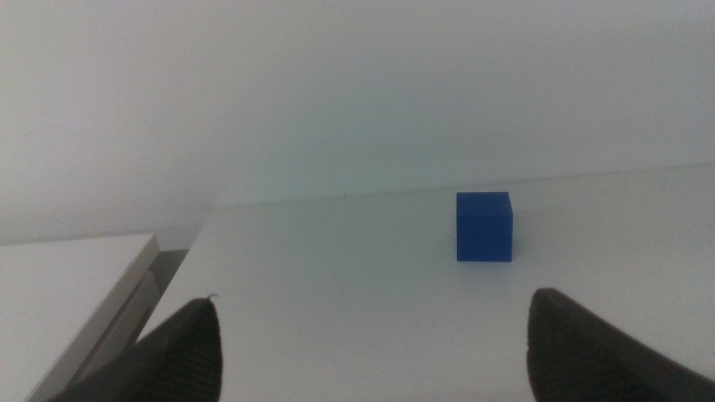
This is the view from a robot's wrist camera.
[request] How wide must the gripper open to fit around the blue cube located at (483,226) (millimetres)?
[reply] 50 millimetres
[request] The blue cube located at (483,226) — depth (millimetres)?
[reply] 470 millimetres
